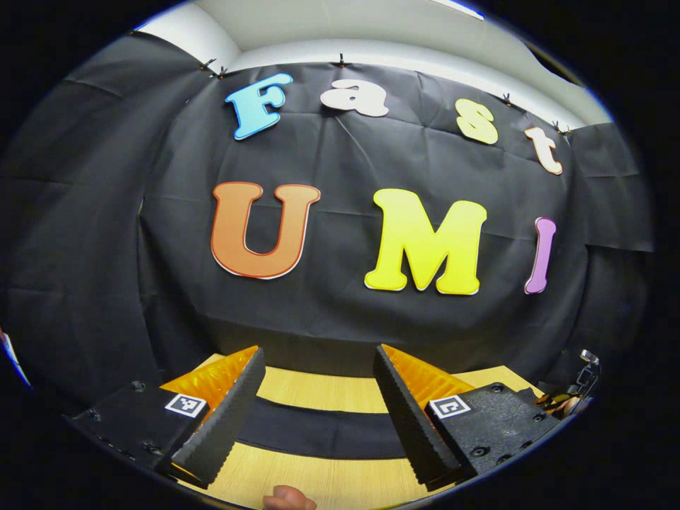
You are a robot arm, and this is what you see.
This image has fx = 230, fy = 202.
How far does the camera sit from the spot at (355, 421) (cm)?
40
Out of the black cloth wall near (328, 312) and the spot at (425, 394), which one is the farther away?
black cloth wall near (328, 312)
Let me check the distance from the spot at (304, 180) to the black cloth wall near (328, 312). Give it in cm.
39
